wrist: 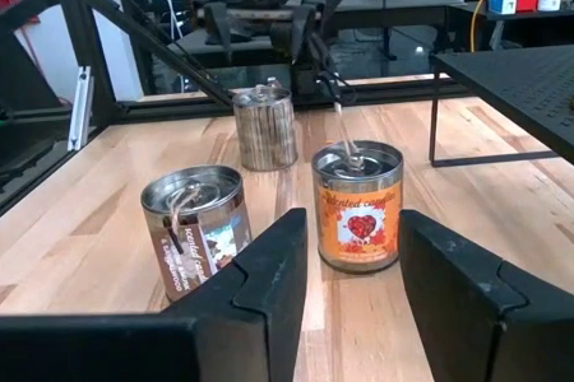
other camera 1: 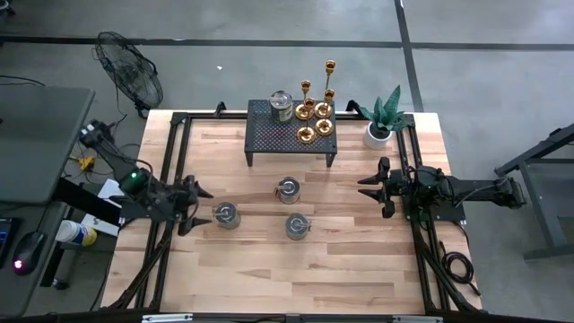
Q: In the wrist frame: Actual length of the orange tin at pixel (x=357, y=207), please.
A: 4.5 inches
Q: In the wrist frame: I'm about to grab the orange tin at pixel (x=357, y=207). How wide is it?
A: 2.7 inches
